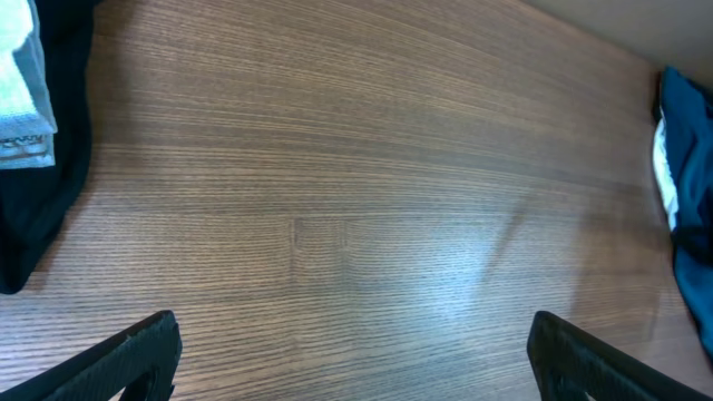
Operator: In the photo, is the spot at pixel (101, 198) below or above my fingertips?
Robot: above
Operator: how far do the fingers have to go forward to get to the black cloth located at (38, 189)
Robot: 74mm
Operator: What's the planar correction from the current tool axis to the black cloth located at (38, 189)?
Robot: 141mm left, 7mm up
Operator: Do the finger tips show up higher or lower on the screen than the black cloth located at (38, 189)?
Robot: lower
